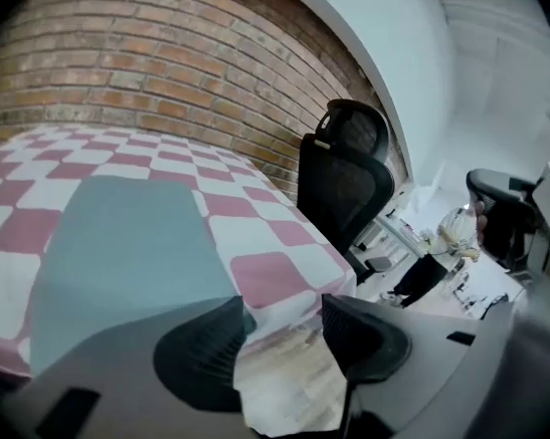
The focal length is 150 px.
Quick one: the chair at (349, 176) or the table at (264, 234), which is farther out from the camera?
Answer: chair
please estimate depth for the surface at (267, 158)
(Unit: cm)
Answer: 68.5
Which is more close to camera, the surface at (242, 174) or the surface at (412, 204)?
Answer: surface at (242, 174)
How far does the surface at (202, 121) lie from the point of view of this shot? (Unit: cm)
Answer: 46.1
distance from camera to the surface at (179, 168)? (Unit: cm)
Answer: 27.3
